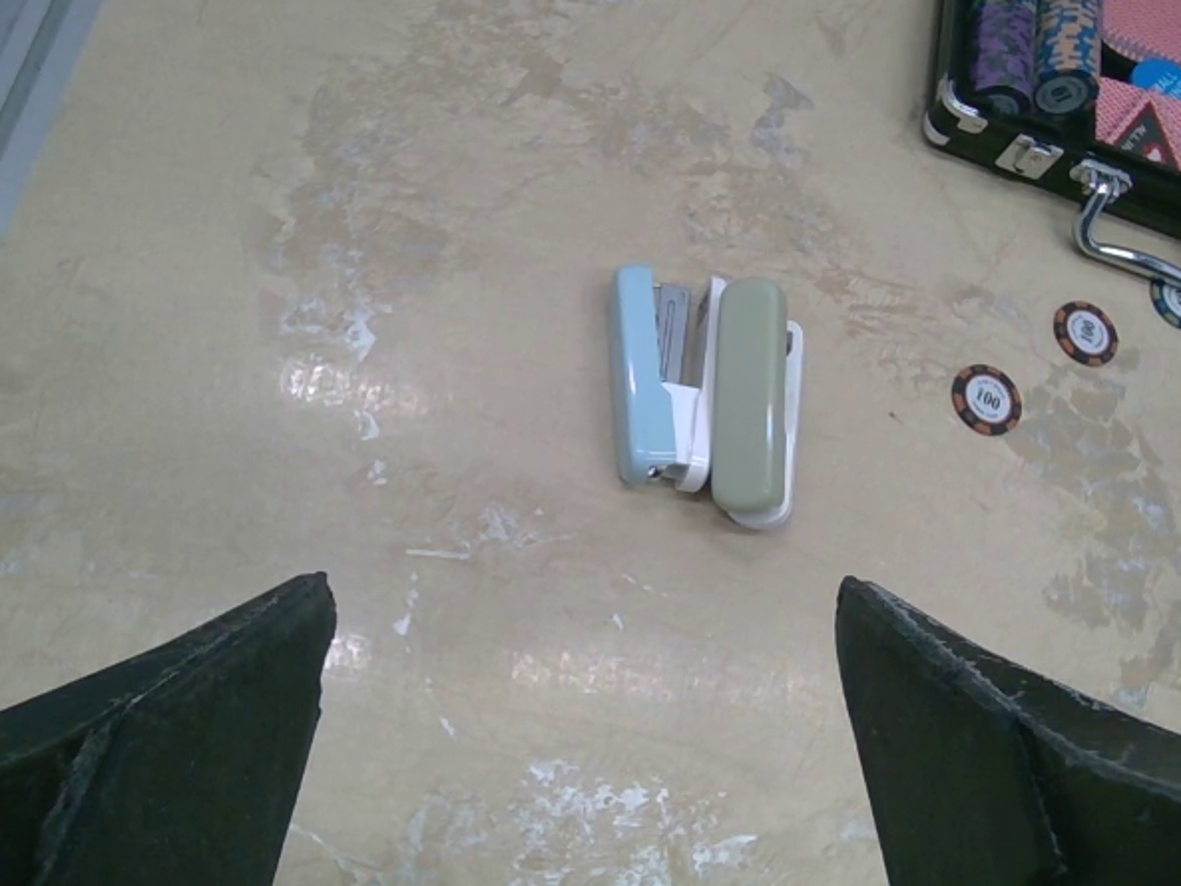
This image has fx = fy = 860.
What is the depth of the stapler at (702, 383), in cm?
39.9
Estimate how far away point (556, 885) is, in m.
0.331
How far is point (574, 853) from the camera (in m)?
0.336
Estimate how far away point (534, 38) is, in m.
0.461
